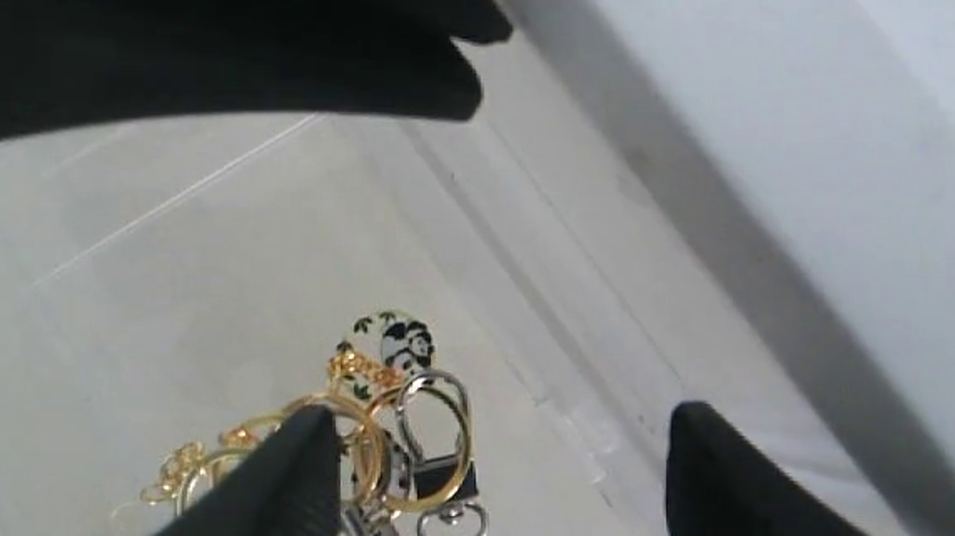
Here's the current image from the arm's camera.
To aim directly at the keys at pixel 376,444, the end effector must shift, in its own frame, down.
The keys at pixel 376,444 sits 9.1 cm from the gripper's fingertips.
